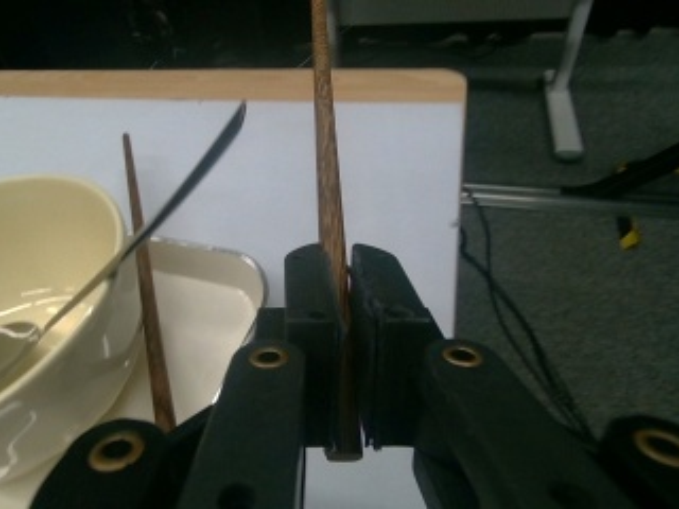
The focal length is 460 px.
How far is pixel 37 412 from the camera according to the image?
0.121 meters

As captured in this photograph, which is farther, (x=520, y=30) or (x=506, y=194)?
(x=520, y=30)

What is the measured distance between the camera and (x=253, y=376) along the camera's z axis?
6.5 centimetres

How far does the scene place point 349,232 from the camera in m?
0.246

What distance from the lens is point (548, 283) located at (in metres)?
1.081

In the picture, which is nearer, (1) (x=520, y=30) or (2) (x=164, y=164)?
(2) (x=164, y=164)

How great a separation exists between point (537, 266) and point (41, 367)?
3.723 ft

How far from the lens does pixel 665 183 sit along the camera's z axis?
1.263 m

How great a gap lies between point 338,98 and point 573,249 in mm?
950

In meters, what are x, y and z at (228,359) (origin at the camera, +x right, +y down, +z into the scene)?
(-0.048, 0.045, 0.193)

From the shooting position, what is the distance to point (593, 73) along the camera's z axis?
5.669 feet

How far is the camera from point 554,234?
1.183m

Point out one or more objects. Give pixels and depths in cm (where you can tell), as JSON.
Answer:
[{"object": "single chopstick", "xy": [327, 160]}, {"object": "metal spoon", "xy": [47, 323]}, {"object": "square saucer", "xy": [209, 295], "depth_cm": 21.7}]

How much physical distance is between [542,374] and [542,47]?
1486 mm

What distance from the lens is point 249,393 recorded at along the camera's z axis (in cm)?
6.1

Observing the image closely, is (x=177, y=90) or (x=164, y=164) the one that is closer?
(x=164, y=164)

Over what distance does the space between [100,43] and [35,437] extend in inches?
65.34

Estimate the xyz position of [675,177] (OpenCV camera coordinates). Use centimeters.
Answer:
(86.9, -20.2, 127.9)
